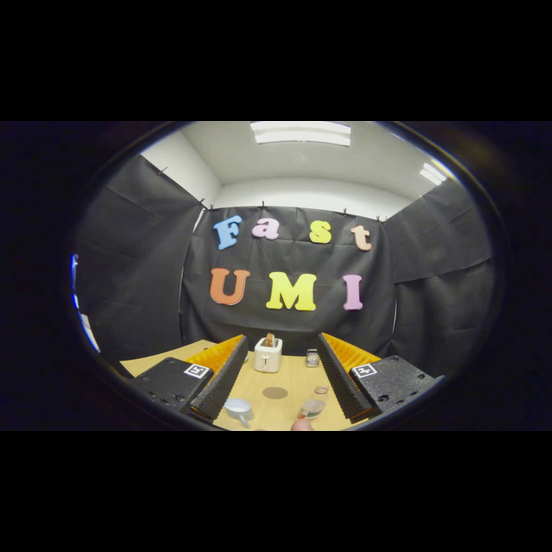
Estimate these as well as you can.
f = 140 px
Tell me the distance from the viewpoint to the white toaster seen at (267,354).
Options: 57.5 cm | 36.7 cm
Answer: 57.5 cm
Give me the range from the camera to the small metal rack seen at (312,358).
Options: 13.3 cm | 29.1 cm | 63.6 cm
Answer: 63.6 cm
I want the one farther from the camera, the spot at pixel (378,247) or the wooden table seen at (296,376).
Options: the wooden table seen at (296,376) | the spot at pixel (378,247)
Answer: the spot at pixel (378,247)
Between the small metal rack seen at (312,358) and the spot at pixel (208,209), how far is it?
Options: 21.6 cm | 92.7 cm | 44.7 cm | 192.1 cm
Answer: 192.1 cm
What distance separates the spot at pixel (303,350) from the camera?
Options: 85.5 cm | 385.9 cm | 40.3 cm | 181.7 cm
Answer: 85.5 cm
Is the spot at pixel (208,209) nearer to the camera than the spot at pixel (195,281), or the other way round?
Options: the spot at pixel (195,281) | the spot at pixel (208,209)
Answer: the spot at pixel (195,281)
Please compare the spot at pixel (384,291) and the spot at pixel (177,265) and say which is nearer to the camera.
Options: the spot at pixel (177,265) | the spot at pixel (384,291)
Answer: the spot at pixel (384,291)
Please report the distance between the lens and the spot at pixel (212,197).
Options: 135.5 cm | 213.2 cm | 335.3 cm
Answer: 213.2 cm
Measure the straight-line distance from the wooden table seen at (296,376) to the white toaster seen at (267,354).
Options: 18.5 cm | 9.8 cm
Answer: 18.5 cm
